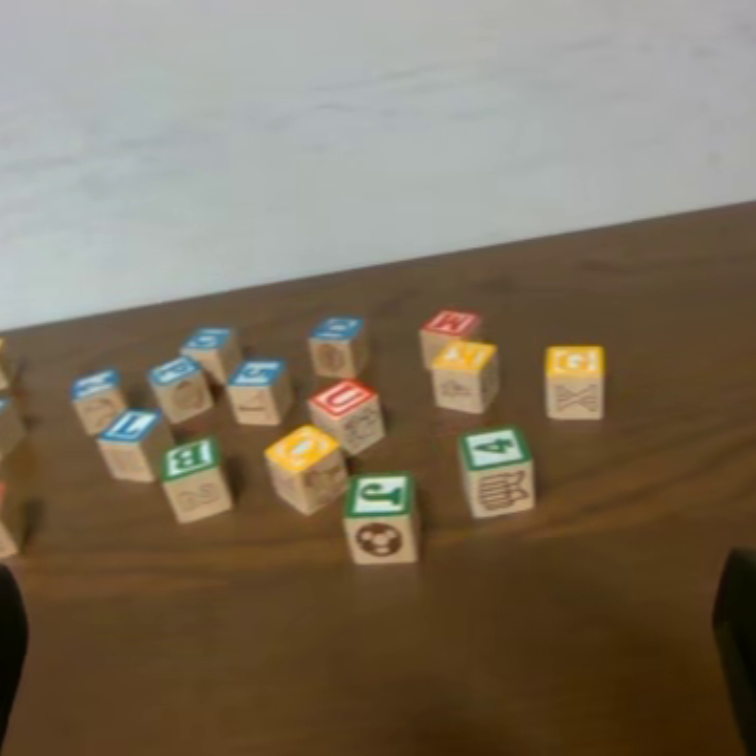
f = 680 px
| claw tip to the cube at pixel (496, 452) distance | 24 cm. |
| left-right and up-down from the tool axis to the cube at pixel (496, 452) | Right 7 cm, then down 10 cm. |
